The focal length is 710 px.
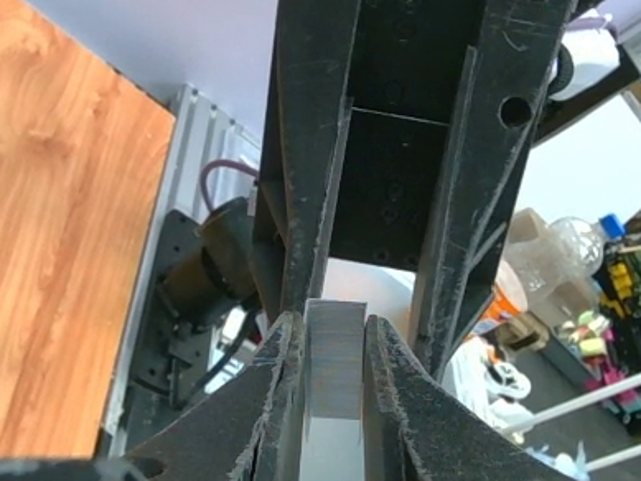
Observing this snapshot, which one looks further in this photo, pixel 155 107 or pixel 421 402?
pixel 155 107

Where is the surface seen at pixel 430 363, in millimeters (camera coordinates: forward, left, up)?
(163, -25, -28)

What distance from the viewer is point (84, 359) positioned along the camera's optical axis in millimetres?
551

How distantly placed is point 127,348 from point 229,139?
35.7 centimetres

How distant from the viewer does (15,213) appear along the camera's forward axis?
0.572 metres

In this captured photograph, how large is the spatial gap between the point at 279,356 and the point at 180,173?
0.667 m

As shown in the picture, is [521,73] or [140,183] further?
[140,183]

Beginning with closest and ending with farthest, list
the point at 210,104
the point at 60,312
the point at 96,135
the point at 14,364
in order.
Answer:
1. the point at 14,364
2. the point at 60,312
3. the point at 96,135
4. the point at 210,104

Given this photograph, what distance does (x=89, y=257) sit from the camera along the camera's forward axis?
23.83 inches

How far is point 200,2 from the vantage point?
0.785m

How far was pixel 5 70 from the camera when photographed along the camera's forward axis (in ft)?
2.110

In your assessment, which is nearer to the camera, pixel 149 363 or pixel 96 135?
pixel 149 363

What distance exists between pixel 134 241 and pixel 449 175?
52.3 centimetres

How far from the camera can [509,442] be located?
82 millimetres

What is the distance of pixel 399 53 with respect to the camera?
0.198 m

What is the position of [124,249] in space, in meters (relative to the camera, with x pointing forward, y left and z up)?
(0.643, 0.175, -0.008)

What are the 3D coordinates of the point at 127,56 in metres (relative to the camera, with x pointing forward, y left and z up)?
(0.832, 0.223, 0.213)

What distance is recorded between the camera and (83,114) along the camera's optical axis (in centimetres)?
69.2

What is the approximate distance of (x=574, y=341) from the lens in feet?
11.389

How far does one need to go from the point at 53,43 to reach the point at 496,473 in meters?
0.733

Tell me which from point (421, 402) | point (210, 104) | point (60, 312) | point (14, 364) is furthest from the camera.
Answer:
point (210, 104)

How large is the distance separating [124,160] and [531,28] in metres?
0.580

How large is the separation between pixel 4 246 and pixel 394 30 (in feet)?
1.457
